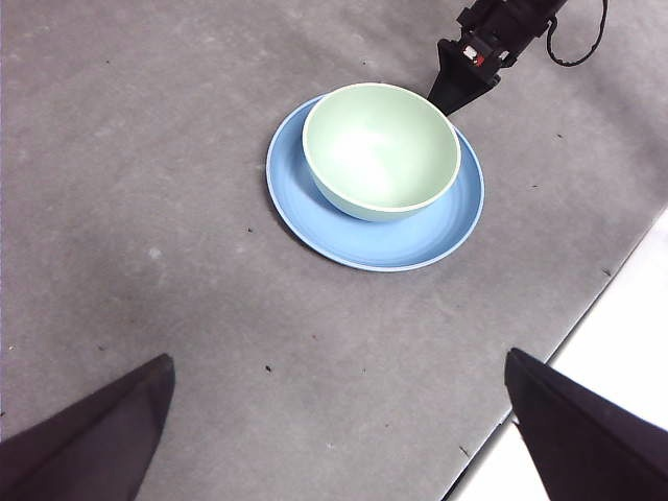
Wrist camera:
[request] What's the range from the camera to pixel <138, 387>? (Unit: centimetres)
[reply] Approx. 10.4cm
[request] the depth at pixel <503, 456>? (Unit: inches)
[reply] Approx. 14.1in
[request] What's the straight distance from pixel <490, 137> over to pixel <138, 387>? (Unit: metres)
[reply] Approx. 0.474m
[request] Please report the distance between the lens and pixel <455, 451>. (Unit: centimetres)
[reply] Approx. 35.5cm
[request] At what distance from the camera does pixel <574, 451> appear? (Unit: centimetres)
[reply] Approx. 9.1cm
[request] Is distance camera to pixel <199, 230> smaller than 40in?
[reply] Yep
